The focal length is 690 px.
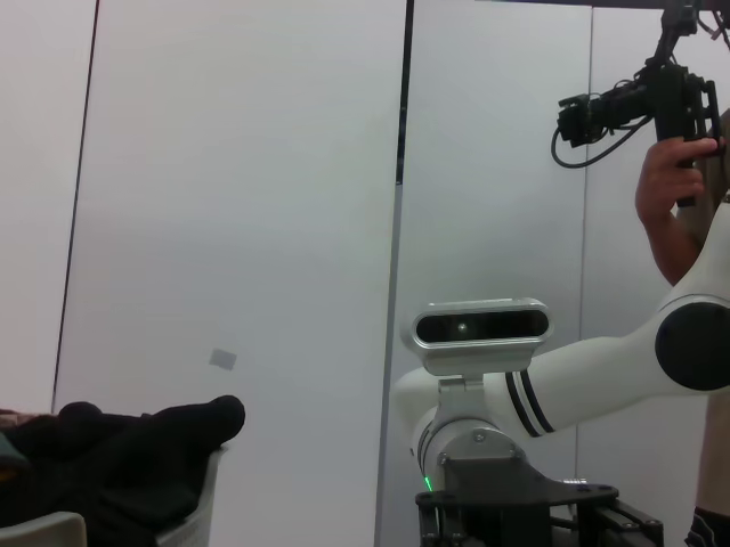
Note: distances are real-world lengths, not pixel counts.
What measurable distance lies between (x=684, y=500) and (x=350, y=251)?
104.8cm

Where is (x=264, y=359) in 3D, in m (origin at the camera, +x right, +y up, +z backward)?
(-0.120, -0.107, -0.893)

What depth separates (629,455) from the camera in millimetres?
1502

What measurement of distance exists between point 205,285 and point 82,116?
0.856 feet

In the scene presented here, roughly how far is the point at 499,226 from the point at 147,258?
2.814 ft

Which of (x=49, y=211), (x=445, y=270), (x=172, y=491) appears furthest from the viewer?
(x=445, y=270)

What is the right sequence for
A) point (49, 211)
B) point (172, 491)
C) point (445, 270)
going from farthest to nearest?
point (445, 270) > point (49, 211) > point (172, 491)

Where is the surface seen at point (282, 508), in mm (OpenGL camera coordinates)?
(-95, -295, -885)

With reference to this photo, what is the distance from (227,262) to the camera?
89.5 cm

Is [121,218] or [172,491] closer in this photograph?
[172,491]

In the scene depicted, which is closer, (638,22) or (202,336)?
(202,336)

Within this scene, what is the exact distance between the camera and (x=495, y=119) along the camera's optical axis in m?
1.545

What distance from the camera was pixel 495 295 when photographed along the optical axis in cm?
149.6

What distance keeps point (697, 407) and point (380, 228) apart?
99.1cm

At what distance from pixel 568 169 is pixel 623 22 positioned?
36.2cm

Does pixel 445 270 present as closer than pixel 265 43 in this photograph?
No

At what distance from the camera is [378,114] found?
0.928m

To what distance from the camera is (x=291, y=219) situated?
90.7 centimetres

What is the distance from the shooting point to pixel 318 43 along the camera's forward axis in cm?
92.4

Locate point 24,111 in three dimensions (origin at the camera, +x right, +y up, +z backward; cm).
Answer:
(-37.2, 18.6, -78.4)

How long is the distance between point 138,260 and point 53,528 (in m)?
0.576

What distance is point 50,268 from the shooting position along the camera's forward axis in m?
0.848

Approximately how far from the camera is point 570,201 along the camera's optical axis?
5.017ft
